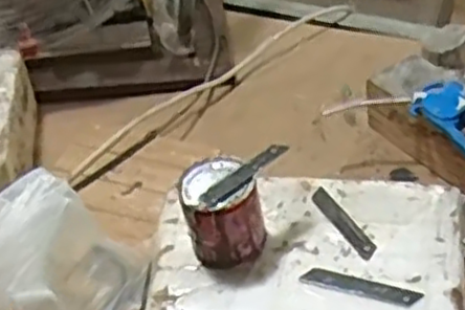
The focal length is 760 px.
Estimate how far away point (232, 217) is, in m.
0.616
